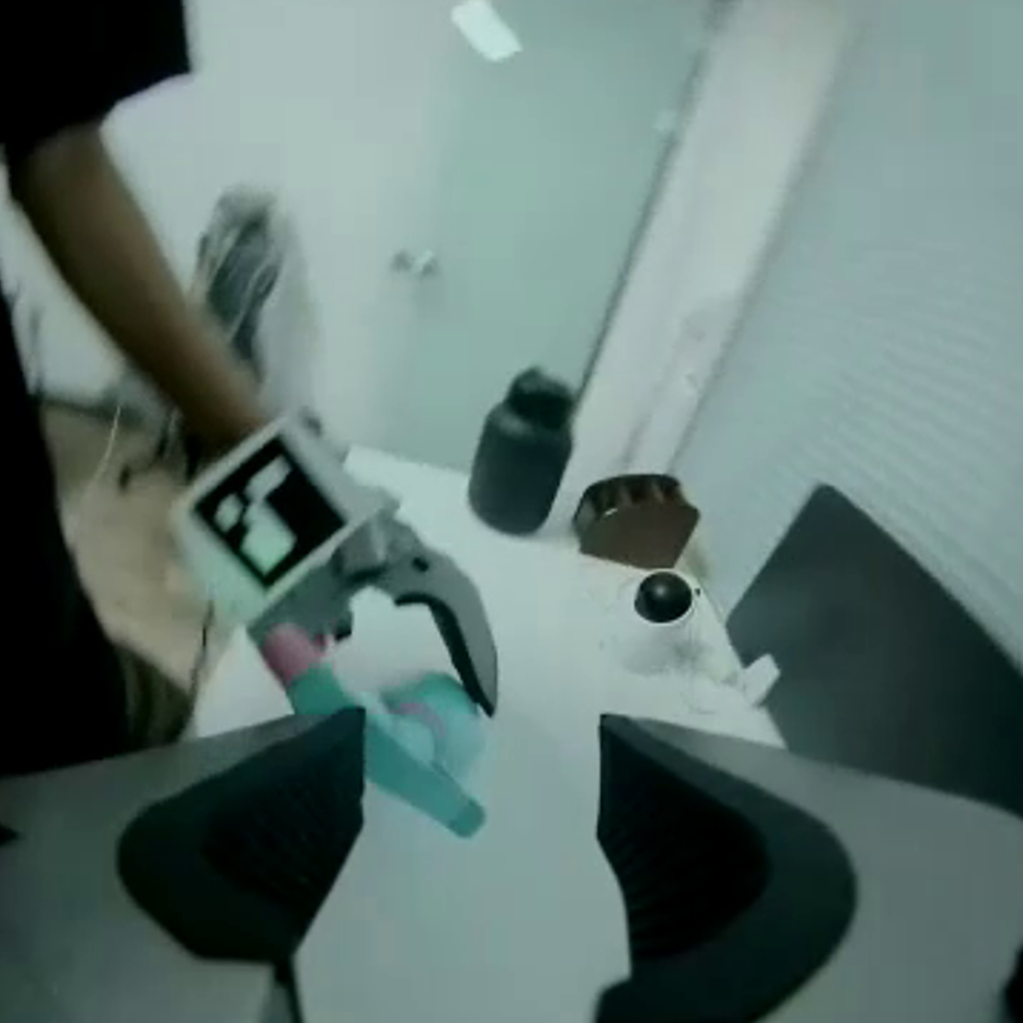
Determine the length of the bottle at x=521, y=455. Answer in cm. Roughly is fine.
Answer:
22
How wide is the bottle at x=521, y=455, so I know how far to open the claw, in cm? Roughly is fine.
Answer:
13
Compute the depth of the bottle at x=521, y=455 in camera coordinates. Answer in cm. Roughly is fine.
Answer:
59
